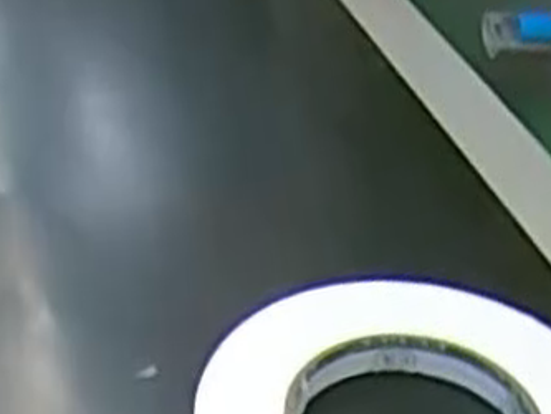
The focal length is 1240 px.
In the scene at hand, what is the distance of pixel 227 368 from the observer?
0.621 metres

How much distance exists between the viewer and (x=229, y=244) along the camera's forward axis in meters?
0.947

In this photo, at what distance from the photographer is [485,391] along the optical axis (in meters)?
0.427

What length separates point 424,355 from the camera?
43.5cm

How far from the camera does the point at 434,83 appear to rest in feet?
1.863

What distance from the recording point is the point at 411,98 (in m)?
0.584

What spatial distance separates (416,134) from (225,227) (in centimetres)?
37.1

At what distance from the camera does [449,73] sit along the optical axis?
0.563 m

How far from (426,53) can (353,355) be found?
0.185m

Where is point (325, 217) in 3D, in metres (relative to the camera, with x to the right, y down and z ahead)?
(0.026, 0.006, 0.675)

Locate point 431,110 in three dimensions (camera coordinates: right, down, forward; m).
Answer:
(0.072, -0.045, 0.580)

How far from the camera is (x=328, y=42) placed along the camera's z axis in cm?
62.4

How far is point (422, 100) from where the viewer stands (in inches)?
22.73

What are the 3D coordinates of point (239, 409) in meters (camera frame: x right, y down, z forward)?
(-0.019, 0.101, 0.628)
